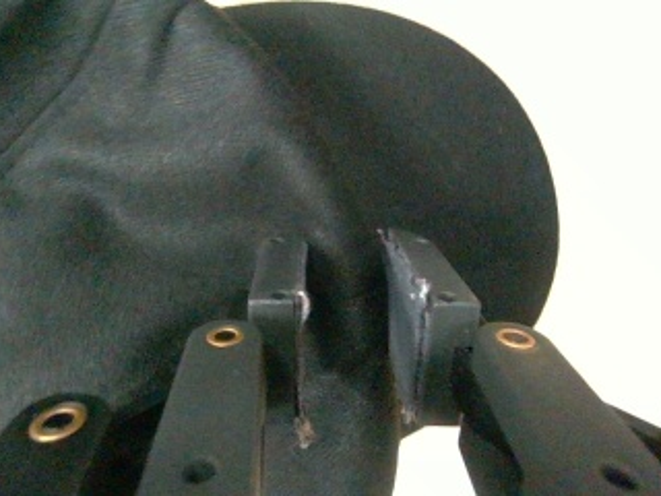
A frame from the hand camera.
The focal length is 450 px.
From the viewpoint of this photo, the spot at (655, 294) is two hundred seventy-two millimetres away.
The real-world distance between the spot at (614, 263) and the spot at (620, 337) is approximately forty-three millimetres.
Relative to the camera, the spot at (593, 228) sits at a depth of two hundred seventy-nine millimetres.
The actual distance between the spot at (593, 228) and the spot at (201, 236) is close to two hundred forty-three millimetres.
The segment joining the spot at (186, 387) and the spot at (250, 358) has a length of eleven millimetres.
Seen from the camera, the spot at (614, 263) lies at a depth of two hundred seventy-seven millimetres.
